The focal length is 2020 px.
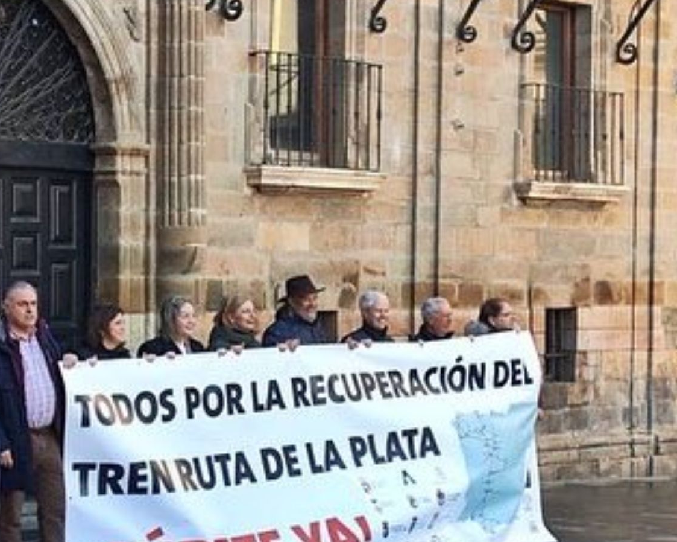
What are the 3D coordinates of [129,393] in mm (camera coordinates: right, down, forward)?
(-1171, 683, 11277)

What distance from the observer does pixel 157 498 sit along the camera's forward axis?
11257mm

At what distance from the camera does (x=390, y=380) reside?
499 inches

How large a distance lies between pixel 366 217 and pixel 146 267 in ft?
8.17

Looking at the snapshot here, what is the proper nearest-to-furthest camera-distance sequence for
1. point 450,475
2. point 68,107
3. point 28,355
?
point 28,355, point 450,475, point 68,107

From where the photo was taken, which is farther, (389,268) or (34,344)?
(389,268)

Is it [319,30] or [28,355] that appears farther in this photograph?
[319,30]

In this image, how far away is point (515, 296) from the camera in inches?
737

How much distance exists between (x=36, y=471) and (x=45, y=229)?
433 cm

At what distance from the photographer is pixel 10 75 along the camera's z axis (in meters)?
14.7

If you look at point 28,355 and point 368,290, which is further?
point 368,290

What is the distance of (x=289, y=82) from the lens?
16600mm

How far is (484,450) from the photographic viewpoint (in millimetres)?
13138

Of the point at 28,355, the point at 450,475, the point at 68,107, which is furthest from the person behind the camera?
the point at 68,107

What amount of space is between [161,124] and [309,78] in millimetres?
1900

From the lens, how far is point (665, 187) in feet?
67.5

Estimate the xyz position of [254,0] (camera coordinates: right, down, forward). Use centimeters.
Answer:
(-67, -215, 1616)

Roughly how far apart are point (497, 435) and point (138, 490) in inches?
117

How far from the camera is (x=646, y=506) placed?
16.9 metres

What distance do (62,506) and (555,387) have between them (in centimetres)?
903

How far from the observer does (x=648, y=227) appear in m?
20.4

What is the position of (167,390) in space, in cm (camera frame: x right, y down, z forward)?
(-97, 68, 1147)

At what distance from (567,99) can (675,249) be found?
2.25 metres
